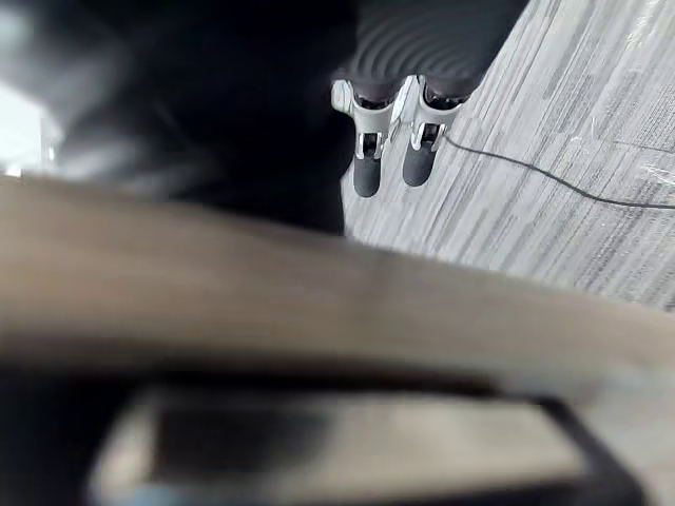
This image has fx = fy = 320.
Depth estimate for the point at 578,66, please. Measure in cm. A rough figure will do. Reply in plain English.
The camera is 78 cm from the point at 578,66.
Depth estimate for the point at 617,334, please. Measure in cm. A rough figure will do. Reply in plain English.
The camera is 12 cm from the point at 617,334.
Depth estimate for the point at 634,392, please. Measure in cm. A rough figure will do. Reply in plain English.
The camera is 11 cm from the point at 634,392.
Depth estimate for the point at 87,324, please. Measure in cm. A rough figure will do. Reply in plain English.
The camera is 5 cm from the point at 87,324.
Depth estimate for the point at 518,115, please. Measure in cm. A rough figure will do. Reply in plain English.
The camera is 93 cm from the point at 518,115.
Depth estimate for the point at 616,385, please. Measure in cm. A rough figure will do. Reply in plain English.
The camera is 10 cm from the point at 616,385.
